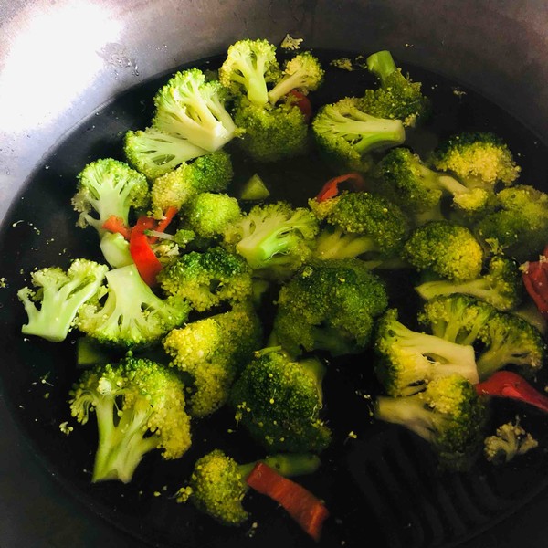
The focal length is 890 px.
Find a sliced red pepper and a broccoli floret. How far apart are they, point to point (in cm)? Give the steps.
Sliced red pepper: pixel (290, 498), depth ≈ 37.9 cm
Broccoli floret: pixel (230, 482), depth ≈ 37.6 cm
Difference in the image plane ≈ 2.6 cm
Depth difference = 37.9 - 37.6 = 0.3 cm
Total distance = √(difference in the image plane² + depth difference²) = √(2.6² + 0.3²) = 2.6 cm
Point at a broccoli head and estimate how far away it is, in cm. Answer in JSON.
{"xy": [131, 415], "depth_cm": 38.7}
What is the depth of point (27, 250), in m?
0.446
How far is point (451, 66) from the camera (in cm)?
50.1
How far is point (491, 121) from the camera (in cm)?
48.0
